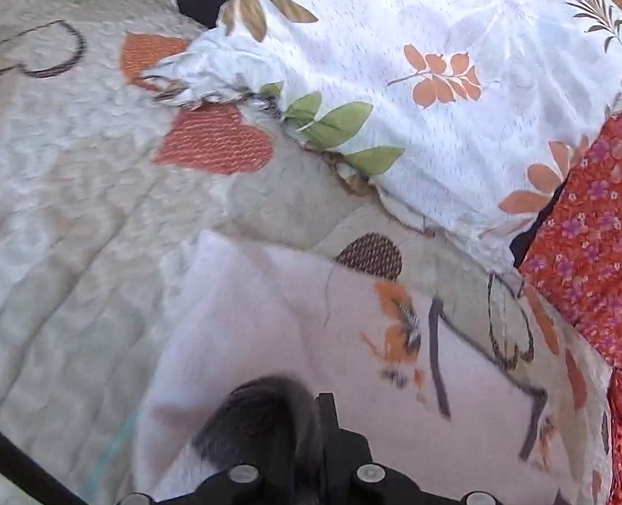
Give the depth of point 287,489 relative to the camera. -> It's 6.9 centimeters away.
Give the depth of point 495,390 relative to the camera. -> It's 26.2 centimeters away.
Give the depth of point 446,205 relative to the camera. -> It's 32.4 centimeters away.
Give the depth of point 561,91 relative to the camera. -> It's 25.1 centimeters away.
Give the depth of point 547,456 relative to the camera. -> It's 25.8 centimeters away.
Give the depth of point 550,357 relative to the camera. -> It's 36.4 centimeters away.
